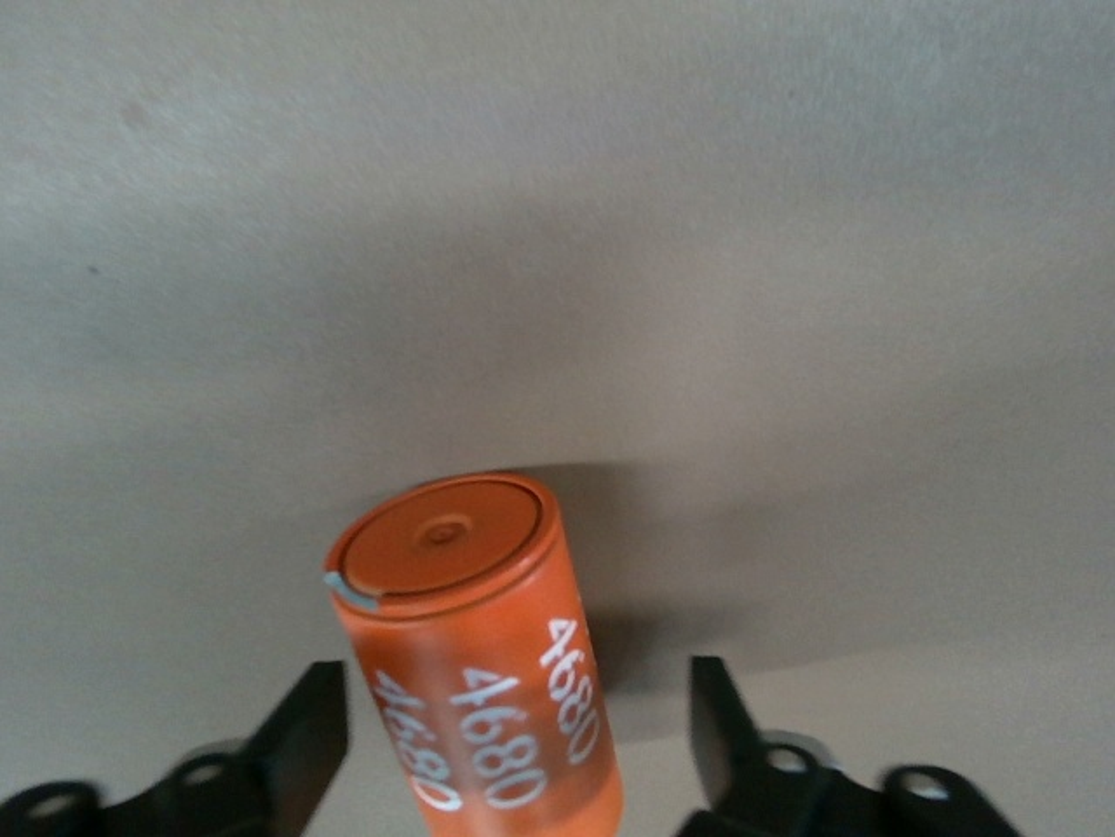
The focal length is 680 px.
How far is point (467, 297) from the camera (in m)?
0.133
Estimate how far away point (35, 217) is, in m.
0.128
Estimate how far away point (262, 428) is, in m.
0.145
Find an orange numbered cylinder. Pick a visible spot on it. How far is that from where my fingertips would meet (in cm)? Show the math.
Where the fingertips would meet: pixel (520, 681), depth ≈ 16.4 cm
Orange numbered cylinder: pixel (450, 579), depth ≈ 11.9 cm
Ahead = object depth − fingertip depth = 11.9 − 16.4 = -4.5 cm
Right of the fingertips ≈ -0.9 cm
Down from the fingertips ≈ -3.5 cm
Total distance = √(ahead² + right² + down²) = √((-4.5)² + (-0.9)² + (-3.5)²) = 5.8 cm
